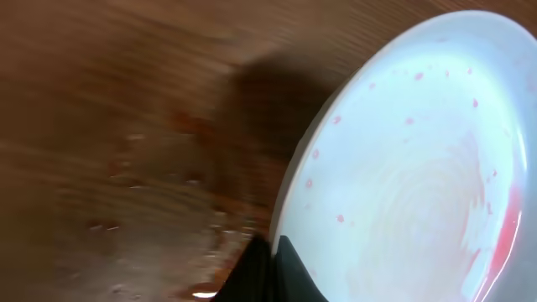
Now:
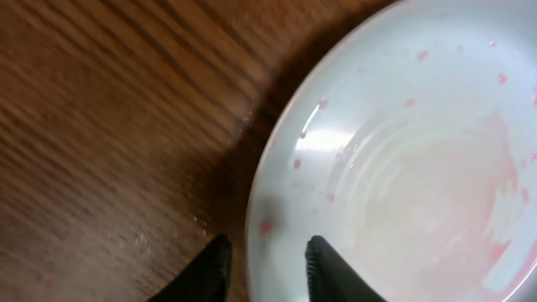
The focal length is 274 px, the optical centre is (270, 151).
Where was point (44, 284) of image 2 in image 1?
out of view
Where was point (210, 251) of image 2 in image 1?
on the gripper
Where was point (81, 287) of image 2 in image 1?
out of view
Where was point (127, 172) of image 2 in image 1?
out of view
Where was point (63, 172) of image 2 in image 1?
out of view
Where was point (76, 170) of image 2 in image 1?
out of view
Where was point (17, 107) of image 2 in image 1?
out of view
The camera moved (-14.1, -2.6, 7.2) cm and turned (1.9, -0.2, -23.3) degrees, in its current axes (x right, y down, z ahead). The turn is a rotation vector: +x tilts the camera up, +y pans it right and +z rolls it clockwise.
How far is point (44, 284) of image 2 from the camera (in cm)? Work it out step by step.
Match in image 1: out of view, so can't triangulate
Depth ≈ 10.6 cm
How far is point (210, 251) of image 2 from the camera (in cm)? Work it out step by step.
Match in image 1: it moves with the camera, so can't triangulate
Depth ≈ 7.8 cm
